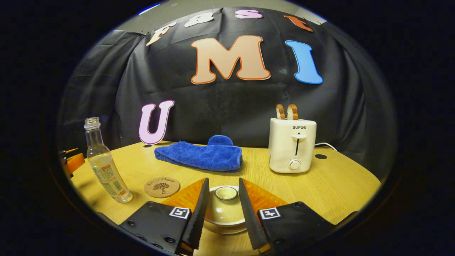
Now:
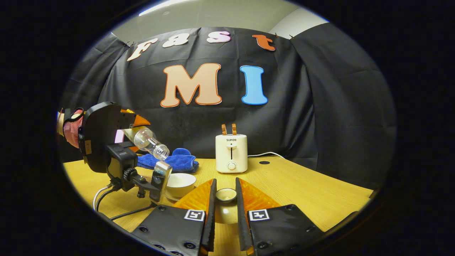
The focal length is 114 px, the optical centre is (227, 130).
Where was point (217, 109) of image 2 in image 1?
[264, 86]
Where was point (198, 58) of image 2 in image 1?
[231, 32]
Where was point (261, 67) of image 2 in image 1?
[307, 44]
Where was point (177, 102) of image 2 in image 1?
[213, 77]
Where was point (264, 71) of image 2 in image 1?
[312, 48]
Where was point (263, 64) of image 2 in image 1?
[309, 42]
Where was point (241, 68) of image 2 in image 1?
[287, 42]
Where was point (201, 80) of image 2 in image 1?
[242, 52]
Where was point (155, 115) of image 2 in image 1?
[186, 94]
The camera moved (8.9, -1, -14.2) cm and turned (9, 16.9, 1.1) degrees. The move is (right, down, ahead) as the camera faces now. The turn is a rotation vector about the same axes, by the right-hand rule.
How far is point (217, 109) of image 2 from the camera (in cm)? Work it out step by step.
Match in image 1: (264, 86)
Lens distortion: too large to triangulate
Depth: about 69.7 cm
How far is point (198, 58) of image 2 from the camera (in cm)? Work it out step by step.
Match in image 1: (231, 32)
Lens distortion: too large to triangulate
Depth: about 64.8 cm
